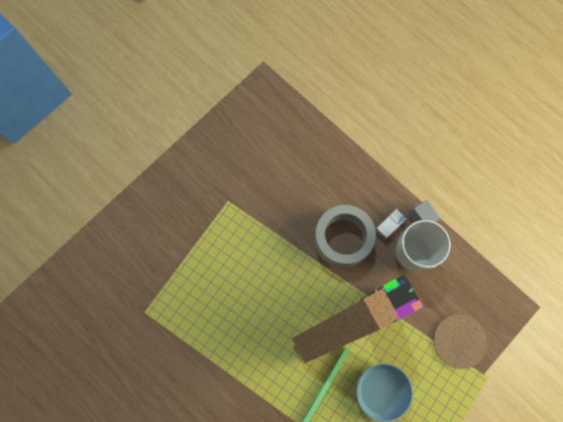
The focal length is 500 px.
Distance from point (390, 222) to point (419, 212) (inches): 2
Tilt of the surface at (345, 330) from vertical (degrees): 32
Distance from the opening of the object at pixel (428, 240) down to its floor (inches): 4
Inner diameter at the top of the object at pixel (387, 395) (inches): 4
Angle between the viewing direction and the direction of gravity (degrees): 15
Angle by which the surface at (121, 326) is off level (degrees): 0
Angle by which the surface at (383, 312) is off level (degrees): 32
